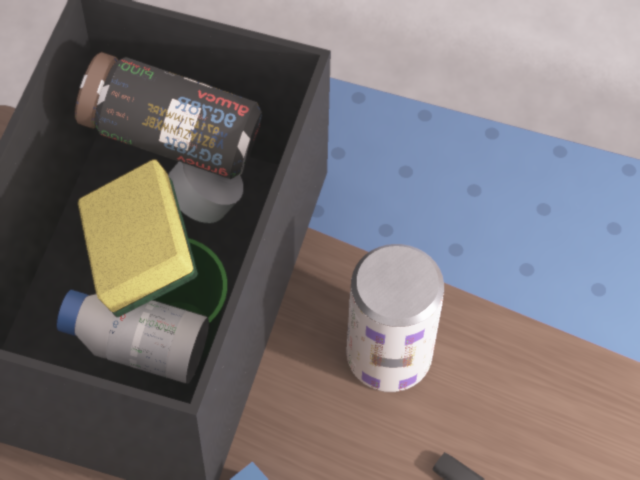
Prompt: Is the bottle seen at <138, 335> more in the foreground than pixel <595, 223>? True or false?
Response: True

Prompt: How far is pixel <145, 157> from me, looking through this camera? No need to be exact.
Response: 1258 millimeters

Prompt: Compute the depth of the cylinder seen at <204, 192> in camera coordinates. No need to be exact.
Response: 1126 millimeters

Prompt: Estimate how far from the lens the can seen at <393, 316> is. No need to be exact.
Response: 1056 millimeters

